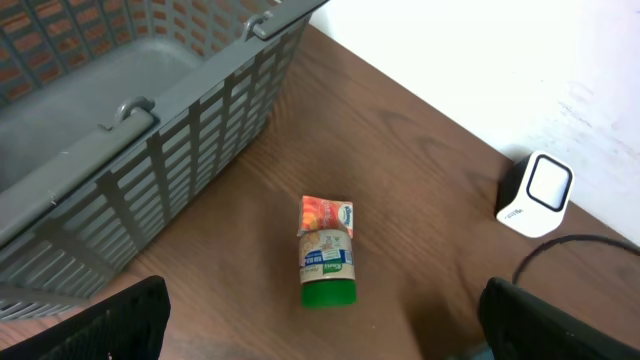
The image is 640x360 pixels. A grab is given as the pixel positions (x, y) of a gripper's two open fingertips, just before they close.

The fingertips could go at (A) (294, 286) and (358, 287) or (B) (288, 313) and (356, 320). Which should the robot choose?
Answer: A

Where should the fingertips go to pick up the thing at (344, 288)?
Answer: [[291, 270], [356, 268]]

